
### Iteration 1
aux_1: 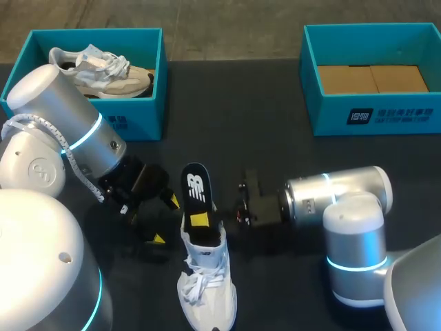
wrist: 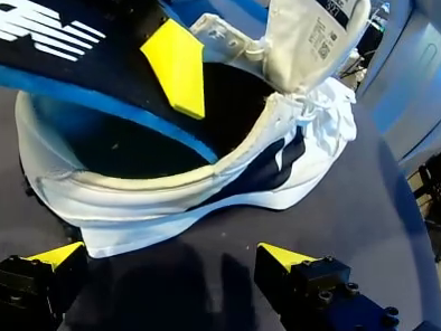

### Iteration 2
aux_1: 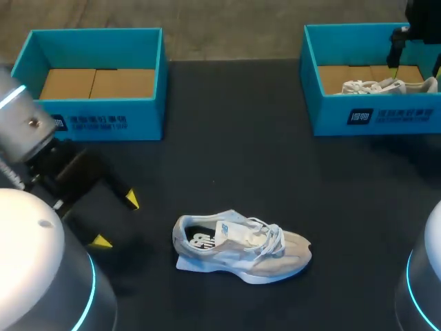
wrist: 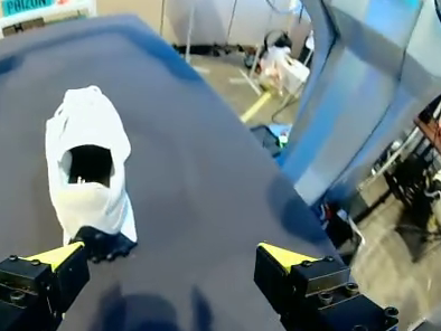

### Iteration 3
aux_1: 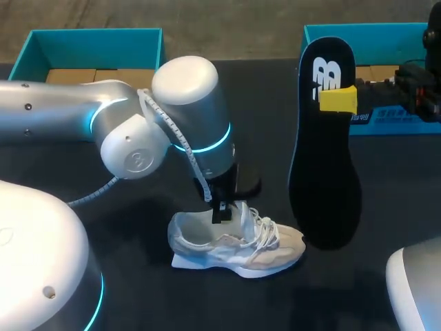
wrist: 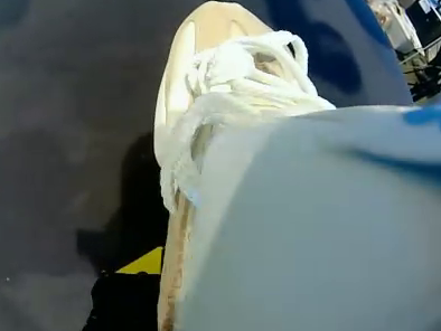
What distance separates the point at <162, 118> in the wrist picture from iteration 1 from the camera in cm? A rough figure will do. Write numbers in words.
eight centimetres
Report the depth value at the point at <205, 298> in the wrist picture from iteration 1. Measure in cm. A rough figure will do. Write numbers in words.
fifteen centimetres
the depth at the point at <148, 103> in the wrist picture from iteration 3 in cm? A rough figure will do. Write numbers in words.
seventeen centimetres
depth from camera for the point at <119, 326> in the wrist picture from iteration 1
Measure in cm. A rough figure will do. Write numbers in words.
thirteen centimetres
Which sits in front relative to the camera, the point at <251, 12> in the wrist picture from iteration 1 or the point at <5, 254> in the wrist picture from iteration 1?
the point at <5, 254> in the wrist picture from iteration 1
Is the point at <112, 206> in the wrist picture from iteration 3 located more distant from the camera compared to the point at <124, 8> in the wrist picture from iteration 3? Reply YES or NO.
NO
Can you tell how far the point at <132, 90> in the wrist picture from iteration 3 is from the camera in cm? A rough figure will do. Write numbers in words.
seventeen centimetres
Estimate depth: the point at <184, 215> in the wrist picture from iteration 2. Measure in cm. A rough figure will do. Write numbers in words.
thirty-two centimetres
